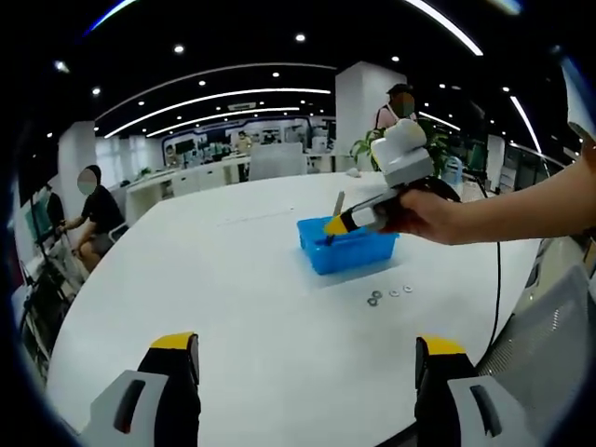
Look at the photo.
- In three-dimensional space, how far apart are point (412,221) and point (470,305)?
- Approximately 0.185 m.
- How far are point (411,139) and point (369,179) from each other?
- approx 0.888 m
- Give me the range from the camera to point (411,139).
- Roughly 0.178 m.
